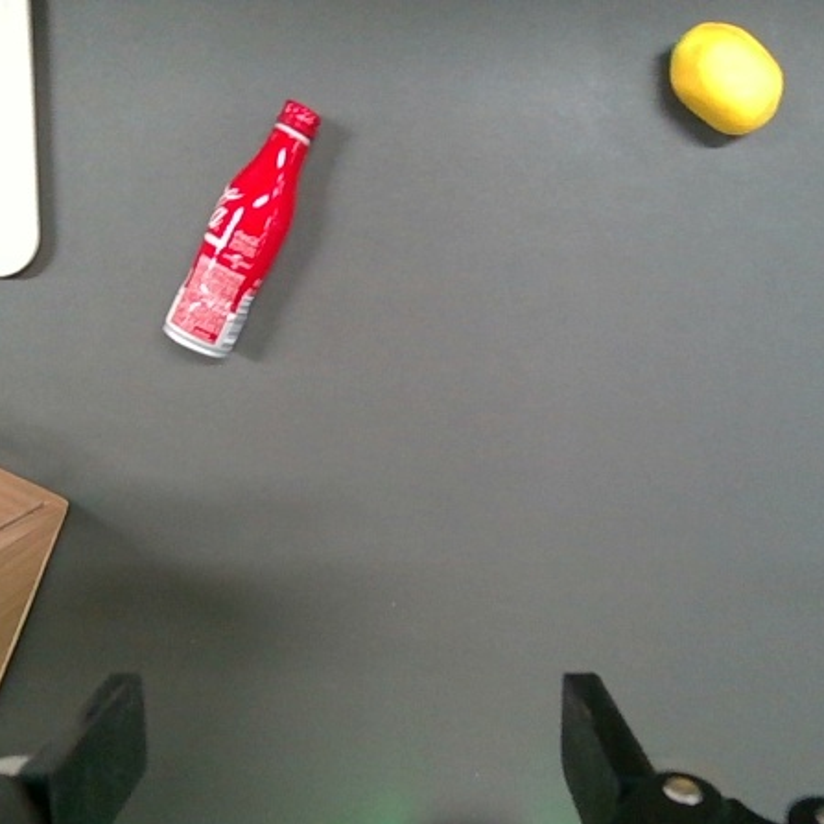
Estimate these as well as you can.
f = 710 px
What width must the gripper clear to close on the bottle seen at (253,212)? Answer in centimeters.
5.1

